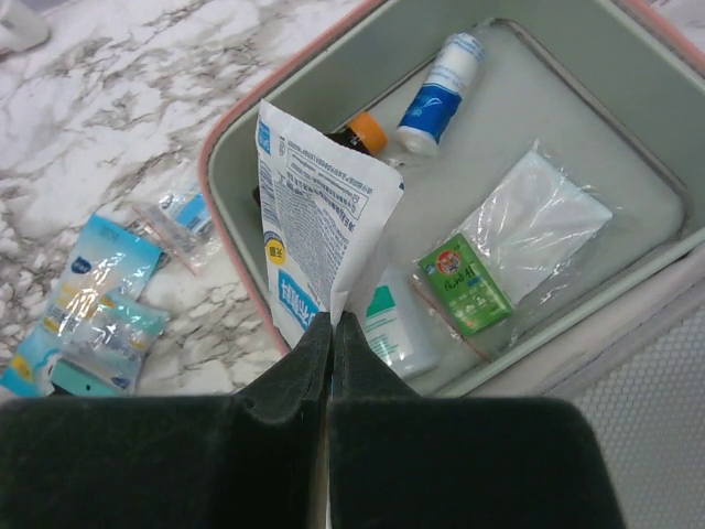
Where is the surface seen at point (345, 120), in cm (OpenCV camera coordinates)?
(-0.8, -11.4, 33.6)

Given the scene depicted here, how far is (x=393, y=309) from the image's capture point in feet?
0.846

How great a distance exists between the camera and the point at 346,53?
0.279m

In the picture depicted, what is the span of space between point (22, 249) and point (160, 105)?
0.675 feet

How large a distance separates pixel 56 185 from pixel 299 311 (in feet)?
1.301

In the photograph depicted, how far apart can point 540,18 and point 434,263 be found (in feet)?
0.585

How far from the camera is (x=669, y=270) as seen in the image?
0.634 ft

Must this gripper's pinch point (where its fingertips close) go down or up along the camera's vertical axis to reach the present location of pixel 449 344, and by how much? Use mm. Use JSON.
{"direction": "down", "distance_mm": 32}

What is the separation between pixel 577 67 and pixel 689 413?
215 mm

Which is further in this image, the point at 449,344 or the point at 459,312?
the point at 449,344

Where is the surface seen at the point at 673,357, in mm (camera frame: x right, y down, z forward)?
(141, 40, 189)

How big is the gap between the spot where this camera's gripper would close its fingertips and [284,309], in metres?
0.053

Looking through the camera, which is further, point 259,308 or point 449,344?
point 449,344

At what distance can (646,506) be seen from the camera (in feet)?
0.639

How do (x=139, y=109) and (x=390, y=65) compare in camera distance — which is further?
(x=139, y=109)

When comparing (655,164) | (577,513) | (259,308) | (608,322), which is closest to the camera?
(577,513)

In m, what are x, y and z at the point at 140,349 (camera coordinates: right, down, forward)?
(-0.176, 0.068, 0.352)

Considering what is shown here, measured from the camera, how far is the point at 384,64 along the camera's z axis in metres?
0.307

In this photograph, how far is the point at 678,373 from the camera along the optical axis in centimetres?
18.9

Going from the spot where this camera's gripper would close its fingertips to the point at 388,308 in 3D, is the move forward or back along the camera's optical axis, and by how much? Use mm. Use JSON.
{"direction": "forward", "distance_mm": 109}

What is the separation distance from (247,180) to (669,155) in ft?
0.887

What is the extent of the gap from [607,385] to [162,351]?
0.324m

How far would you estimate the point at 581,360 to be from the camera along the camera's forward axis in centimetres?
19.5

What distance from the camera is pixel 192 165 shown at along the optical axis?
0.391m

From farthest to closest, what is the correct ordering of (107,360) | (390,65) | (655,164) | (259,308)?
1. (107,360)
2. (390,65)
3. (655,164)
4. (259,308)

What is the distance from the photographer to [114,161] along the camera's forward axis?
1.385ft

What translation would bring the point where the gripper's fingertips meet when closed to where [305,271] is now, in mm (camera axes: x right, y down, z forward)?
(-13, -18, 17)
